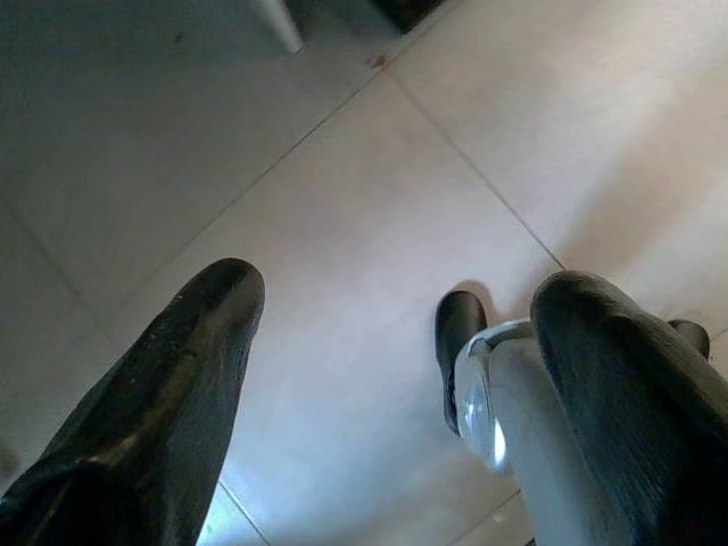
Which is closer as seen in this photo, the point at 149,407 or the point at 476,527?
the point at 149,407

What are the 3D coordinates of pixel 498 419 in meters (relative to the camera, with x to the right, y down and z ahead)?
(0.087, 0.096, 0.308)

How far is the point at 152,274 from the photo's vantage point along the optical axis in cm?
69.9

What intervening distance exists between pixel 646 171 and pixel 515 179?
0.552ft

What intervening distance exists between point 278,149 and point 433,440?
46.2 cm

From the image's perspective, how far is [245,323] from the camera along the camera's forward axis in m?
0.09

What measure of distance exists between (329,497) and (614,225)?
54.2 centimetres

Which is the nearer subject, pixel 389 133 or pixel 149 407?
pixel 149 407

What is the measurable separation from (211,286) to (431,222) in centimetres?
57.2

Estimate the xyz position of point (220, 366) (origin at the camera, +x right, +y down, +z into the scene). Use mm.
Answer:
(-24, 15, 75)

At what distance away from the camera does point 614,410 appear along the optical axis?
0.240 feet

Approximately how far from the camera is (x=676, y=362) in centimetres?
6.5

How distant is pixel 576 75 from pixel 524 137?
0.340 ft

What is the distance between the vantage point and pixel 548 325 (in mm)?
96

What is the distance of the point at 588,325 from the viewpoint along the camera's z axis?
0.08 metres

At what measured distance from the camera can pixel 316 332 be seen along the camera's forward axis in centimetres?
66.0

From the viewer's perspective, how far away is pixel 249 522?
26.75 inches

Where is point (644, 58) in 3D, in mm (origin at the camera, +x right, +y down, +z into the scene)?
(364, -283, 609)

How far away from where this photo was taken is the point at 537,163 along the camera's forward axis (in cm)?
62.5

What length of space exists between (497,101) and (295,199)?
1.012 ft
